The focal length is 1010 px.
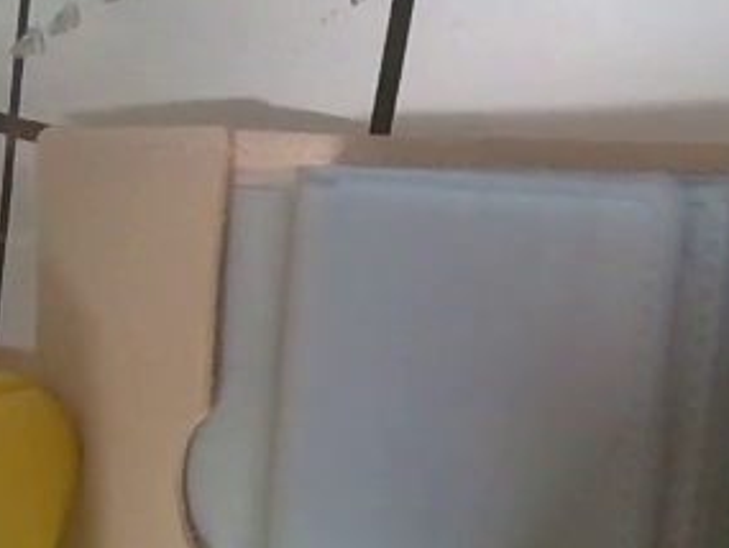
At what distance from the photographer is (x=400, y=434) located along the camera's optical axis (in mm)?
117

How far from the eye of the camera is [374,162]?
13.7 cm

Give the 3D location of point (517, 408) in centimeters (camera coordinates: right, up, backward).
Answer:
(1.6, -1.4, -10.4)

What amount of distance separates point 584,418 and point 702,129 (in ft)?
0.108

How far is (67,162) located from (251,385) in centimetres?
6.0

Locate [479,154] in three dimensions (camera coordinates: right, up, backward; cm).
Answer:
(1.4, 1.4, -12.6)

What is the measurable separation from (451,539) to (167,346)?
6.6 cm

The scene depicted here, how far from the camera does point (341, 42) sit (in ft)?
0.471

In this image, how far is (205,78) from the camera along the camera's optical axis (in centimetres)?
16.5

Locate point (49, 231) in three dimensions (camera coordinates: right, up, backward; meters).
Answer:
(-0.055, 0.007, -0.188)

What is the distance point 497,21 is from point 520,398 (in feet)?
0.156

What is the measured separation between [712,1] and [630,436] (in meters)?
0.046

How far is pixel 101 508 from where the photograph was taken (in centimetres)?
17.6

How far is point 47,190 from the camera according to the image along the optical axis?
7.46 inches

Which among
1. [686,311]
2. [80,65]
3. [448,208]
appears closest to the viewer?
[686,311]

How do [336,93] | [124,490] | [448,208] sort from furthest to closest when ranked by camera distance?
[124,490] > [336,93] > [448,208]

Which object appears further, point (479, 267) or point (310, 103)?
point (310, 103)

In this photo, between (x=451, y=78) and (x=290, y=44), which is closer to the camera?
(x=451, y=78)

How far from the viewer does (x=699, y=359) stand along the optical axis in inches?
3.57

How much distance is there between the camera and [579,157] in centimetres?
11.5

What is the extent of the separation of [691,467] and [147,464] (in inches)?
3.95

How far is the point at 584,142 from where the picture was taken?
11.5 centimetres
